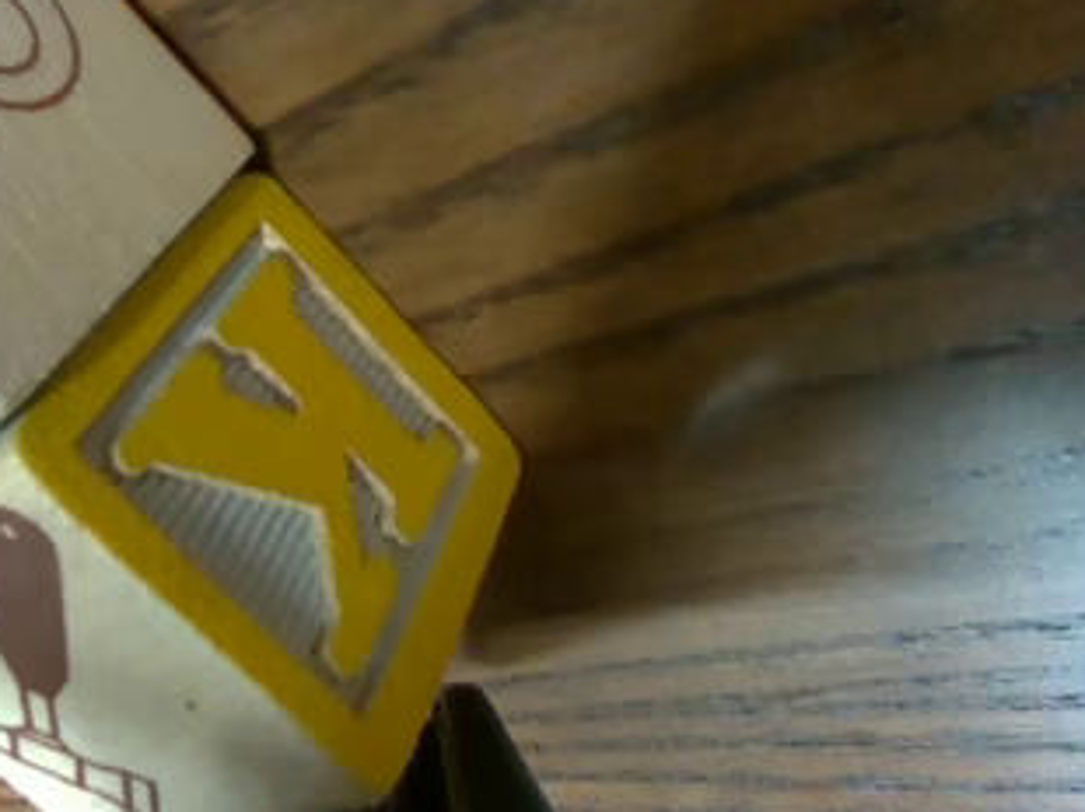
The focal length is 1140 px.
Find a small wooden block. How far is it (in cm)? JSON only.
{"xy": [190, 561], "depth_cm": 6.4}
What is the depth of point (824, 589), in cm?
8.4
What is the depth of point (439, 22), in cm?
6.8
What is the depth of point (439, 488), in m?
0.078
